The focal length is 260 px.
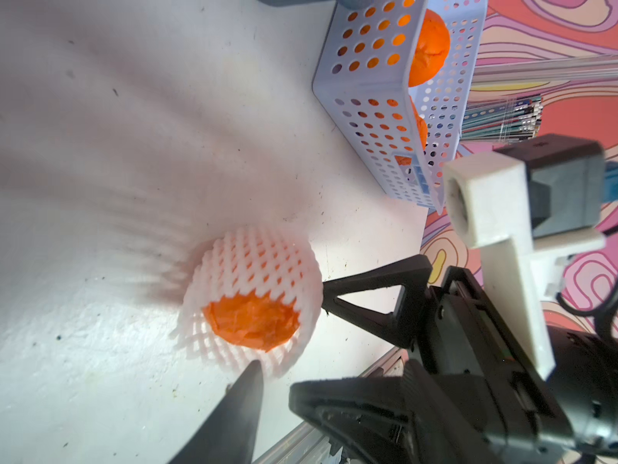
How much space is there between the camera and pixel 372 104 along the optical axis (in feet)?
0.623

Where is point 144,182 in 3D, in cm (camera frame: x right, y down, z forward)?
(-7.5, -2.2, 12.7)

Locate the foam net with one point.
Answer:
[258, 261]

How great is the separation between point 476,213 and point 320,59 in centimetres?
17.5

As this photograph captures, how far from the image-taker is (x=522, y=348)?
116 mm

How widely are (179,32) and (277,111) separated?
70 mm

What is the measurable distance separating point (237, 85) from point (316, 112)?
0.082 m

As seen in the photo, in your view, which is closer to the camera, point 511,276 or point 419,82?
point 511,276

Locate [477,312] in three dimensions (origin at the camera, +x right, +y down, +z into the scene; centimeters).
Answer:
(9.4, 4.2, 13.6)

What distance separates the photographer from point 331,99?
20.6 cm

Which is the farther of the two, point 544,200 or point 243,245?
point 243,245

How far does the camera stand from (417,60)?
0.842 feet

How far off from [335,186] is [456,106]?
0.269m

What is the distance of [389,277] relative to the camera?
0.174 meters

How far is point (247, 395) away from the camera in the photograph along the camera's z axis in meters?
0.080

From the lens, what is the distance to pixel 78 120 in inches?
4.16

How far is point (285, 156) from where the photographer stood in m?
0.198

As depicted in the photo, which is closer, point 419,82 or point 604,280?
point 419,82
